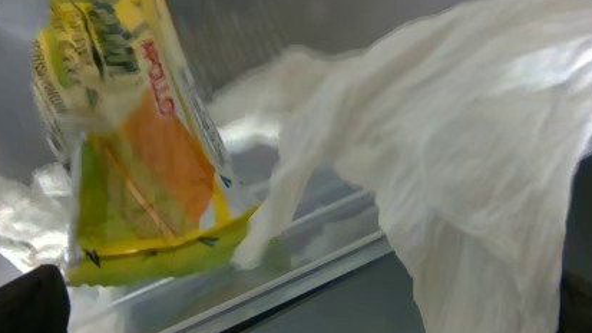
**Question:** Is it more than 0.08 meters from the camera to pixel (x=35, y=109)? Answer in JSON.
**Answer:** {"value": true}

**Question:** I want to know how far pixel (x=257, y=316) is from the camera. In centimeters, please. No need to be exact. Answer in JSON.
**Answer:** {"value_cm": 20}

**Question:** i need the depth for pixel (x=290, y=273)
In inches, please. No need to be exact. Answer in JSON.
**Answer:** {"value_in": 8}

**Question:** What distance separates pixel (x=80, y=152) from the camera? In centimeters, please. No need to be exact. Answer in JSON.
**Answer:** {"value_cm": 13}

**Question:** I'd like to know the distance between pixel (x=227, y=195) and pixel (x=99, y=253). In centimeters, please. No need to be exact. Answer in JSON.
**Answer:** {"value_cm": 4}

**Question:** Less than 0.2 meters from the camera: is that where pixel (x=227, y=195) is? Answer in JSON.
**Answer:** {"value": true}

